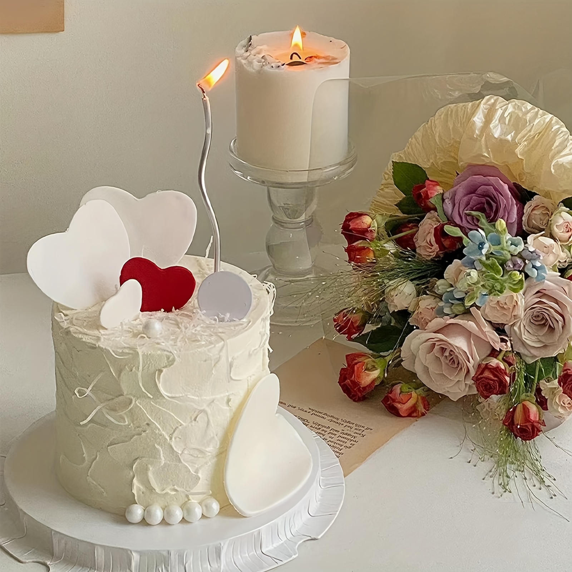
1. Looking at the picture, what's the actual width of the white frosted cake located at x=153, y=398 in cm?
16.1cm.
2. Edge to edge, how wide is the white pillar candle located at x=291, y=101 in cm?
9.1cm.
3. What's the end-to-end length of the glass candle holder located at x=291, y=225 in cm?
13.3cm.
4. Am I right that the book page located at x=335, y=407 is wider than 5cm? Reply YES or NO.
YES.
5. What depth does the camera see the white pillar candle located at x=291, y=101 at in cm?
107.3cm.
6. How much does the red heart cake topper located at x=159, y=284 measure along its longest side in cm?
4.9cm.
7. How long is the heart-shaped ornament located at x=264, y=453 in cm?
9.2cm.
